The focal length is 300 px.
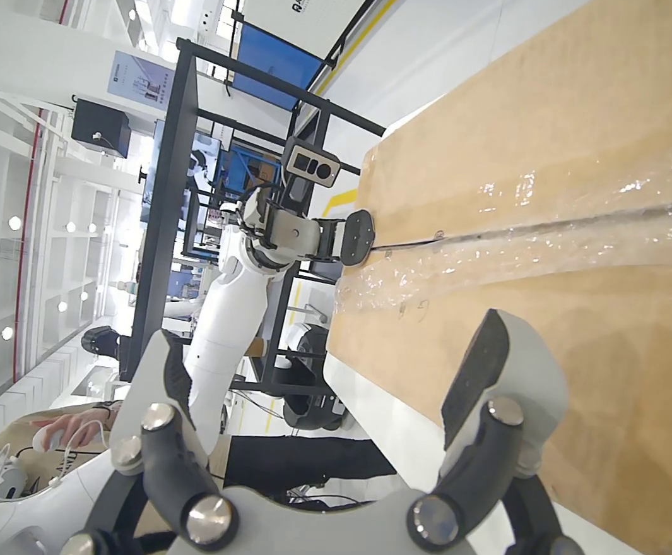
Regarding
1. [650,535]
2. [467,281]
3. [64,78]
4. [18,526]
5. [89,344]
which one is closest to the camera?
[650,535]

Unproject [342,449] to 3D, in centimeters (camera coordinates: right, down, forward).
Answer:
(1.6, 54.4, 90.6)

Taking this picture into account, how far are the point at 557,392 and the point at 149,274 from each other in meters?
0.843

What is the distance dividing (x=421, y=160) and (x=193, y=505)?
261mm

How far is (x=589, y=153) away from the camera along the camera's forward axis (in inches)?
5.27

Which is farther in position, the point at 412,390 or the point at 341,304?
the point at 341,304

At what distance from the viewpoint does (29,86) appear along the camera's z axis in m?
2.807

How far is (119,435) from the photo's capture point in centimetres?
7.8

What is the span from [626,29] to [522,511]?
19.6 centimetres

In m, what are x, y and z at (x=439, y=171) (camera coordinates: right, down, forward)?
(0.076, -0.077, 0.231)

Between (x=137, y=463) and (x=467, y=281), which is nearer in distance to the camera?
(x=137, y=463)

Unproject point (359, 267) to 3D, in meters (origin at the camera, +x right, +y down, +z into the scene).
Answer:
(0.023, -0.006, 0.322)

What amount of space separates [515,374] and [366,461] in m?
0.997

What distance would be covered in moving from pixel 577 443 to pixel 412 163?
8.86 inches

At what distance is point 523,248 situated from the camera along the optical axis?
15.6cm

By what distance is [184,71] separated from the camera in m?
0.716

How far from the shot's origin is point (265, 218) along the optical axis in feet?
1.016

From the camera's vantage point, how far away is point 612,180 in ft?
0.403

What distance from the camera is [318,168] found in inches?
14.77

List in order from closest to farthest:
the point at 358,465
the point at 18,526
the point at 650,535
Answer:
the point at 650,535 < the point at 18,526 < the point at 358,465

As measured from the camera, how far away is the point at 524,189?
0.161m

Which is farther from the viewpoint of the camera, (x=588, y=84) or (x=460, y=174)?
(x=460, y=174)
